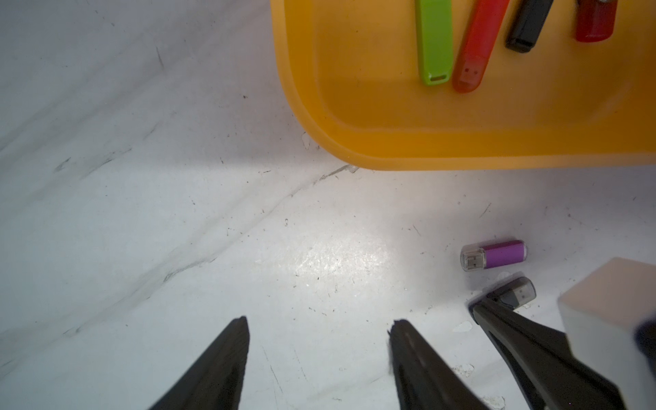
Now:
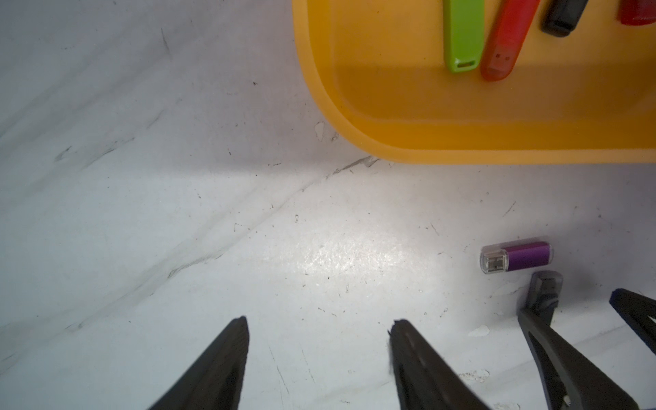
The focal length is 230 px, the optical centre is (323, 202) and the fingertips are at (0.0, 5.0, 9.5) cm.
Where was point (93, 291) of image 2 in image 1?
[90, 296]
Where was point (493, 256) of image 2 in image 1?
[471, 255]
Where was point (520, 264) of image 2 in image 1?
[497, 261]
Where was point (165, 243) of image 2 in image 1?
[161, 248]
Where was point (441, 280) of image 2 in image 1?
[425, 278]
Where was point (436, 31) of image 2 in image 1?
[411, 48]
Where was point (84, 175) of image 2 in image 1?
[83, 184]
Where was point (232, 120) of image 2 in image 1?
[224, 131]
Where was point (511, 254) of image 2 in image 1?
[489, 252]
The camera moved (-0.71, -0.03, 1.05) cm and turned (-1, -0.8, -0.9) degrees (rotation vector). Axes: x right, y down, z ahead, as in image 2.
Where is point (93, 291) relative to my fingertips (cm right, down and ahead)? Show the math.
Match in image 1: (90, 296)
Lens distortion: small
Corrected for the turn = (90, 296) rotated by (1, 0.8, 0.9) degrees = (97, 287)
Parallax in x = 97 - 93 = 4 px, too small to triangulate
Estimated depth ~ 19.0 cm
Right of the camera ~ -19.1 cm
Down from the camera ~ 6.9 cm
Offset = (right, down, depth) - fingertips = (-19.1, 6.9, 19.0) - (0.0, 5.0, 9.5) = (-19.1, 1.9, 9.5) cm
Is that point where the fingertips would close? no
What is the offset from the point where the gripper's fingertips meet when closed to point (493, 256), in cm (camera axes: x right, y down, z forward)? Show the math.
Match in image 1: (471, 255)
Lens distortion: small
Corrected for the turn = (471, 255) rotated by (1, 0.8, 0.9) degrees = (474, 254)
Parallax in x = 474 - 493 = -19 px
Pixels from centre = 474 - 323 = 151 px
Depth = (focal length * move right - pixels from centre * move ahead) / parallax = (230 * (-0.71) - 151 * 1.05) / (-19) = (-163.3 - 158.55) / (-19) = -321.85 / (-19) = 16.9 cm
Right of the camera ~ 12.5 cm
Down from the camera ~ 3.8 cm
Offset = (right, down, depth) - fingertips = (12.5, 3.8, 16.9) - (0.0, 5.0, 9.5) = (12.5, -1.2, 7.4) cm
Is that point where the fingertips would close? no
